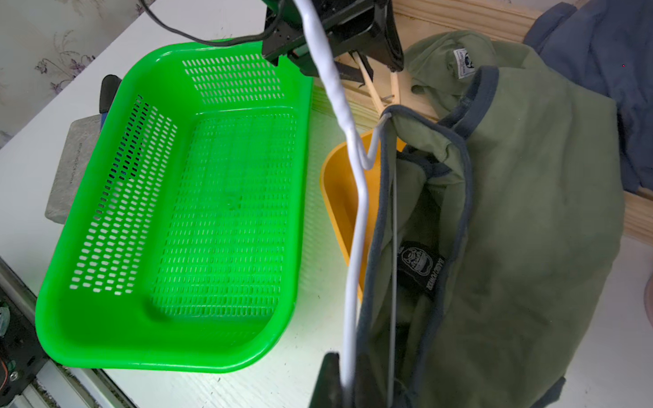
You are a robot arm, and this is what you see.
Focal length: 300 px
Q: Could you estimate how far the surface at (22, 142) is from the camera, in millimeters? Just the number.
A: 557
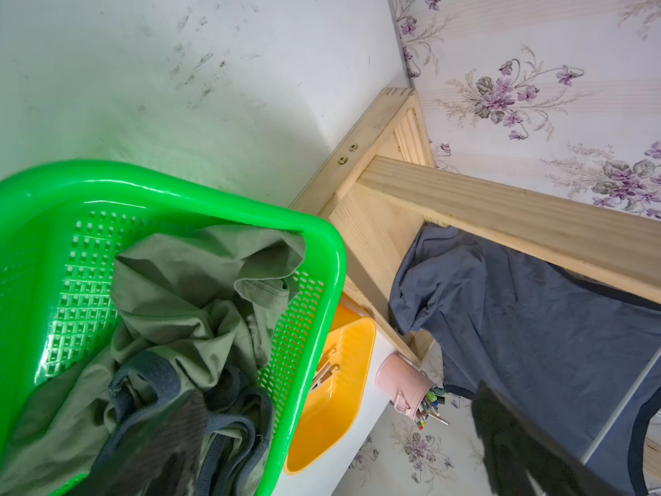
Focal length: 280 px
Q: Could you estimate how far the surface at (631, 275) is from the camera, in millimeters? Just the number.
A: 167
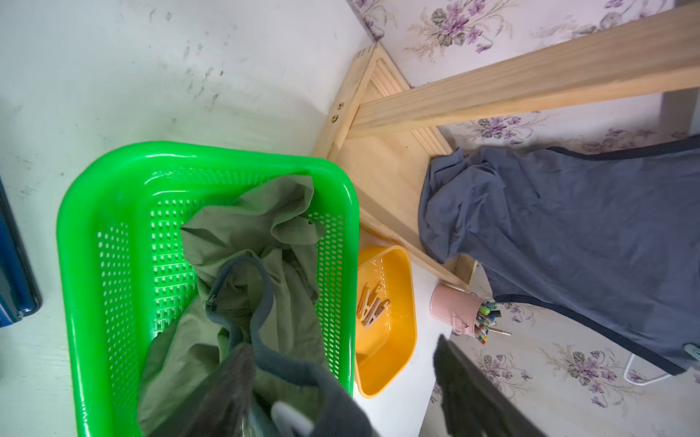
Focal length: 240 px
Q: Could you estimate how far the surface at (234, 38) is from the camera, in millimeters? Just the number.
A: 299
